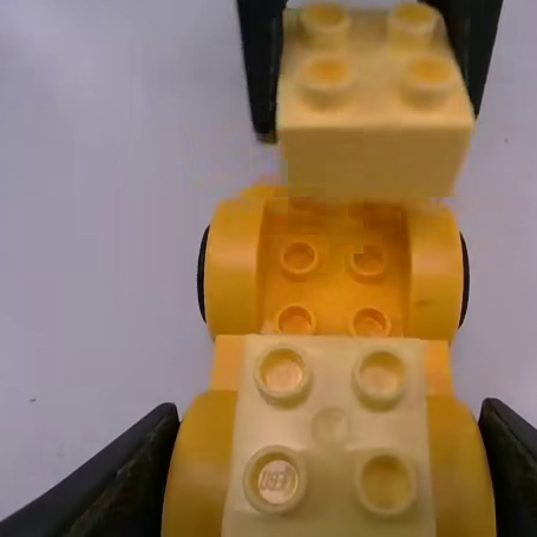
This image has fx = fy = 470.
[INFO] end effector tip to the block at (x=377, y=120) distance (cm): 6.1
